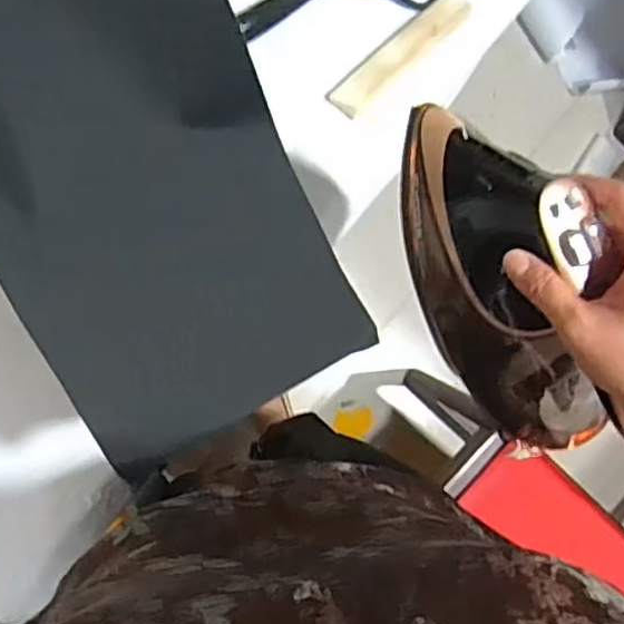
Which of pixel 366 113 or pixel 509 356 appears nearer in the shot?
pixel 509 356

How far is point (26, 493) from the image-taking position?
25.61 inches

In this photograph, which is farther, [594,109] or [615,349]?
[594,109]

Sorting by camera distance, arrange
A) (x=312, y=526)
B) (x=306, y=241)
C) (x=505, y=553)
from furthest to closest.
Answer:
(x=306, y=241) → (x=312, y=526) → (x=505, y=553)

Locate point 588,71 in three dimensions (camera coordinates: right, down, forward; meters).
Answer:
(0.539, -0.463, 1.506)

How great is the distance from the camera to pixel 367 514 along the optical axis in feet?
1.247

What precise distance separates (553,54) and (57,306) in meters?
1.362

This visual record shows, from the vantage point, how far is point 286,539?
34.7 cm

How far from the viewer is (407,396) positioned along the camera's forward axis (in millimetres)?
1445

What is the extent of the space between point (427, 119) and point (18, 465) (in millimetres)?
479

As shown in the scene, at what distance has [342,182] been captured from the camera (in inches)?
28.44

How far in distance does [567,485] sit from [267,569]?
2.652 feet

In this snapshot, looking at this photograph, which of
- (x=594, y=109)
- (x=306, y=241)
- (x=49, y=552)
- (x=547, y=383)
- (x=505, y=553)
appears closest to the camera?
(x=505, y=553)

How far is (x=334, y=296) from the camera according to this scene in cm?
41.5

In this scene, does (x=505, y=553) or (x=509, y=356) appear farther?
(x=509, y=356)

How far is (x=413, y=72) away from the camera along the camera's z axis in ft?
2.339

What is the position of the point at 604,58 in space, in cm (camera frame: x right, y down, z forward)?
(58.9, -50.6, 156.4)

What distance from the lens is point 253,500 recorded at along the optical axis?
42.2 centimetres

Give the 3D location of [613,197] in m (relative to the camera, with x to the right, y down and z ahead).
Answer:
(0.162, -0.060, 0.407)

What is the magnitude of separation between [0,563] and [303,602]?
503mm

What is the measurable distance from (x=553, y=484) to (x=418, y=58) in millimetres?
599

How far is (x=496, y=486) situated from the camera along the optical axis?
97.1 cm

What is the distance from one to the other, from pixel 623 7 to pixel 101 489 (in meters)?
1.412
